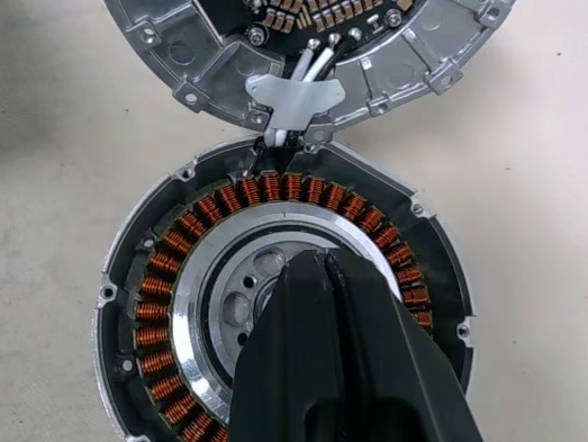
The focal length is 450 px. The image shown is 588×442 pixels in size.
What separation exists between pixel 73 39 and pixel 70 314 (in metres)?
0.09

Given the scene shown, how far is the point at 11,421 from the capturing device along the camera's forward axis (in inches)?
4.22

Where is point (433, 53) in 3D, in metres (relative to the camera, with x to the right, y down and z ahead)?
(0.033, -0.039, 0.105)

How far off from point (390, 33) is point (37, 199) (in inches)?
4.09

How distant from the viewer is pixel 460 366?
11.1cm

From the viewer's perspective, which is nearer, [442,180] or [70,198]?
[70,198]

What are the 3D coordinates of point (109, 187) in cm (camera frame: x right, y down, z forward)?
(-5.4, -1.0, 12.8)

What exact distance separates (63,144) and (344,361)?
107mm

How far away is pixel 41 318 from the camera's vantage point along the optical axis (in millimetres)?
115

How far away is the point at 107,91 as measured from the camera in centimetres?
13.5

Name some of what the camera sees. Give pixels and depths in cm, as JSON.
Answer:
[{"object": "copper windings", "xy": [152, 312], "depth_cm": 10.2}]

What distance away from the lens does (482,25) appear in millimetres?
102

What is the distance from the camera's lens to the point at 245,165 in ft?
0.39

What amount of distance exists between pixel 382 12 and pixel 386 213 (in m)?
0.05

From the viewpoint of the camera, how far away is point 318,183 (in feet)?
0.39

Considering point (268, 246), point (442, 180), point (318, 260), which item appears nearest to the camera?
point (318, 260)

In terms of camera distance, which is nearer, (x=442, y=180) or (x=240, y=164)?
(x=240, y=164)

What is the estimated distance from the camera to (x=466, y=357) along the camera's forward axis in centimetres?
11.1
